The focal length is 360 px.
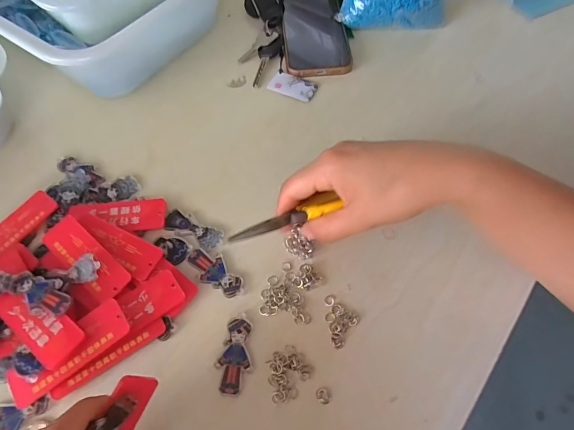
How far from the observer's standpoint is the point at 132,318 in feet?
0.84

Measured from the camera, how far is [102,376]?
0.811 feet

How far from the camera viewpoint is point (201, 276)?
0.923ft

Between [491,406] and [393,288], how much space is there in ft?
3.10

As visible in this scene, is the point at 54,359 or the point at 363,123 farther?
the point at 363,123

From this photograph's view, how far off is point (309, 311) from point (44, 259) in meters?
0.22

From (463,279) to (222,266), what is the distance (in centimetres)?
18.6

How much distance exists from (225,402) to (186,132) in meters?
0.25

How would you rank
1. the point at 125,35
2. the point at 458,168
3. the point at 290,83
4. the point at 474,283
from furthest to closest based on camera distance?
1. the point at 290,83
2. the point at 125,35
3. the point at 474,283
4. the point at 458,168

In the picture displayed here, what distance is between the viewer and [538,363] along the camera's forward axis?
2.992 feet

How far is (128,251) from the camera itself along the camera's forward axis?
285 millimetres

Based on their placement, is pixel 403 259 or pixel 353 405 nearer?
pixel 353 405

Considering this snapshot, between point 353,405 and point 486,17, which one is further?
point 486,17

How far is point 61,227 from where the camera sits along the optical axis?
0.959 ft

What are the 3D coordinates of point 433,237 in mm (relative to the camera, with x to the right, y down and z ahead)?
(119, 19, 299)

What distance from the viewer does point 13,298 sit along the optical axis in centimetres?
25.5

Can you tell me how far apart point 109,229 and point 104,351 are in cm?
9.8

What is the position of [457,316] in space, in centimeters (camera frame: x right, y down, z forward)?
(12.4, 7.5, 27.1)

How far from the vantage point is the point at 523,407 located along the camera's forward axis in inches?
36.62

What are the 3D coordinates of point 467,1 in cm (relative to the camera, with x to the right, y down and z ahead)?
(21.4, -25.4, 43.9)

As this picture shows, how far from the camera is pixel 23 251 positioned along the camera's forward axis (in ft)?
0.94

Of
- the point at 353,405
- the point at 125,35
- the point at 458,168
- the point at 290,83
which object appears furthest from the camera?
the point at 290,83

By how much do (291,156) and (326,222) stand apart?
0.11 metres
